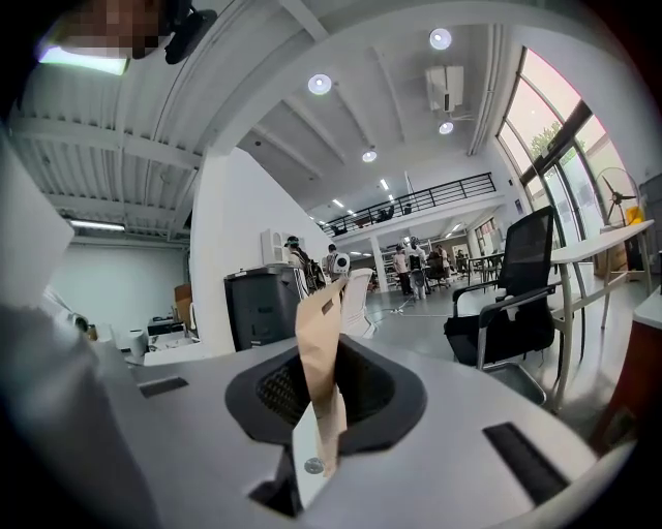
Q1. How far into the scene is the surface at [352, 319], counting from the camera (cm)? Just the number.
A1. 97.5

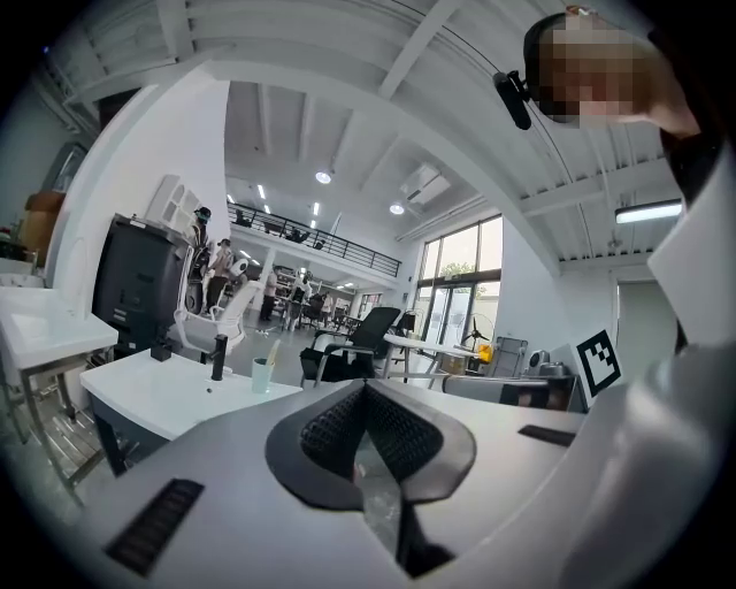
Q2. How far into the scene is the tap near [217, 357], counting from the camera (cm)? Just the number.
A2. 49.3

